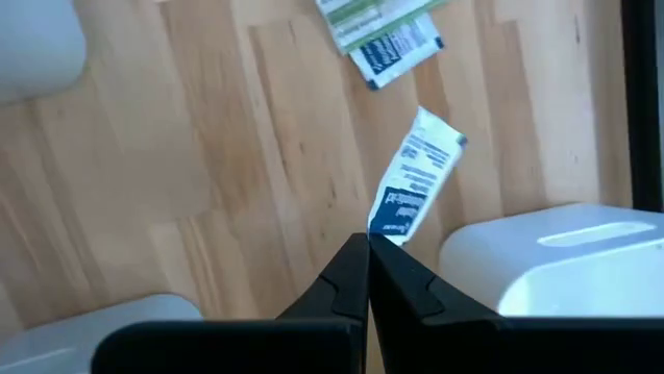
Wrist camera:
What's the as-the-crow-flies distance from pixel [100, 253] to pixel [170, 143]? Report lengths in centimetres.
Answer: Approximately 8.1 centimetres.
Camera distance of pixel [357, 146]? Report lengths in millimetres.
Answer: Approximately 216 millimetres.
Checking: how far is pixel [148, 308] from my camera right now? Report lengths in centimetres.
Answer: Approximately 20.6 centimetres.
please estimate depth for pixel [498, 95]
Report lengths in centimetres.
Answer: Approximately 21.7 centimetres.
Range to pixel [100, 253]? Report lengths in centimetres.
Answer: Approximately 20.5 centimetres.
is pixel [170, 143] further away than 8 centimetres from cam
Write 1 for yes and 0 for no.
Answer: 1
